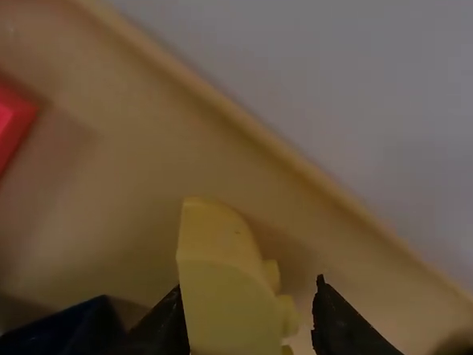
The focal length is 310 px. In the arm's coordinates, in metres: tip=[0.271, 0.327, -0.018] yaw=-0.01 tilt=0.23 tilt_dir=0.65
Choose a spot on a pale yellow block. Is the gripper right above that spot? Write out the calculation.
Pale yellow block: pixel (227, 301)
Where the gripper would land: (251, 302)
Error right in the picture ≈ -0.009 m
Error up in the picture ≈ 0.017 m
Picture right, in the arm's axes = (cos(yaw), sin(yaw)) = (cos(-0.01), sin(-0.01)) = (1.000, -0.010)
Picture up, in the arm's axes = (-sin(yaw), cos(yaw)) = (0.010, 1.000)
Move = error right * picture right + error up * picture up = -0.009 * (1.000, -0.010) + 0.017 * (0.010, 1.000) = (-0.009, 0.017) m
New position = tip + move = (0.271, 0.327) + (-0.009, 0.017) = (0.262, 0.344) m
Distance to move = sqrt((-0.009)^2 + 0.017^2) = 0.019 m
Lined up (within 0.02 m)? 0.019 < 0.02, so yes
